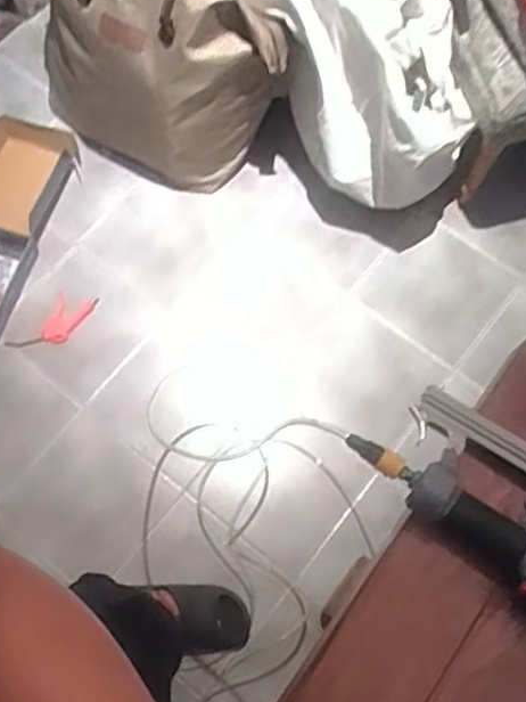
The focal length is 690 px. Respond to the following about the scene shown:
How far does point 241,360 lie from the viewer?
158.4cm

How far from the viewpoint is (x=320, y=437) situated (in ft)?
4.86

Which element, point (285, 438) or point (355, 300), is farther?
point (355, 300)

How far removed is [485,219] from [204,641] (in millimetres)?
1165

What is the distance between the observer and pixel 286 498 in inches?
57.80

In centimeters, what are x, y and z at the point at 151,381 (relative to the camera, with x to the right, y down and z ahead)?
(-25.1, 6.9, 154.7)

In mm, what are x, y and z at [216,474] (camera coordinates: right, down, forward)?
(-100, 269, 1482)

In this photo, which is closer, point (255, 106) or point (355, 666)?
point (355, 666)

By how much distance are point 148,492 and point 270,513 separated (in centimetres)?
26.9

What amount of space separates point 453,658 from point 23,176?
1.46 metres

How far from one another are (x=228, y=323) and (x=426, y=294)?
46.4 centimetres

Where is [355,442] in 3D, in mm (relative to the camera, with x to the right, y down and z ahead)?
(96, 97, 730)

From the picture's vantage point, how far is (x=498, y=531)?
71.2 cm

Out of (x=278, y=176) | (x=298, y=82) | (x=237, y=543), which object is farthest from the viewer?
(x=278, y=176)

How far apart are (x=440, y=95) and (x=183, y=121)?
0.55 m

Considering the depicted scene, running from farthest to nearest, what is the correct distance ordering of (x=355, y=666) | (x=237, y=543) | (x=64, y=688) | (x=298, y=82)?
(x=298, y=82) → (x=237, y=543) → (x=355, y=666) → (x=64, y=688)

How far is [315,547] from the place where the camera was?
1.46m

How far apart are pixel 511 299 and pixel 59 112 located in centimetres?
116.9

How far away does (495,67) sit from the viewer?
147.6cm

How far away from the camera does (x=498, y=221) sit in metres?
1.75

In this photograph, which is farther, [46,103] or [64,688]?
[46,103]

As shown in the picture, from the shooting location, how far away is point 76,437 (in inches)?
58.77

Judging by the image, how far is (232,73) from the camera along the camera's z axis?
1.54 meters
